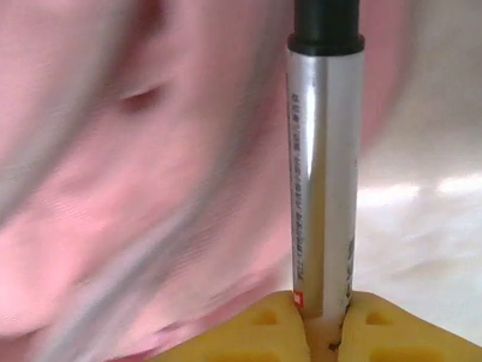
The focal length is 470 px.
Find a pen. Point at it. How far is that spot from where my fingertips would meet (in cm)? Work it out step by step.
Where the fingertips would meet: pixel (314, 322), depth ~ 9.3 cm
Pen: pixel (326, 45), depth ~ 6.3 cm
Forward = object depth - fingertip depth = 6.3 - 9.3 = -3.0 cm
Right of the fingertips ~ 0.1 cm
Down from the fingertips ~ -4.8 cm
Distance = sqrt(forward**2 + right**2 + down**2) = sqrt((-3.0)**2 + 0.1**2 + (-4.8)**2) = 5.7 cm
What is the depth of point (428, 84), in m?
0.13
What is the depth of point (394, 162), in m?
0.15
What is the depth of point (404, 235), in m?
0.15
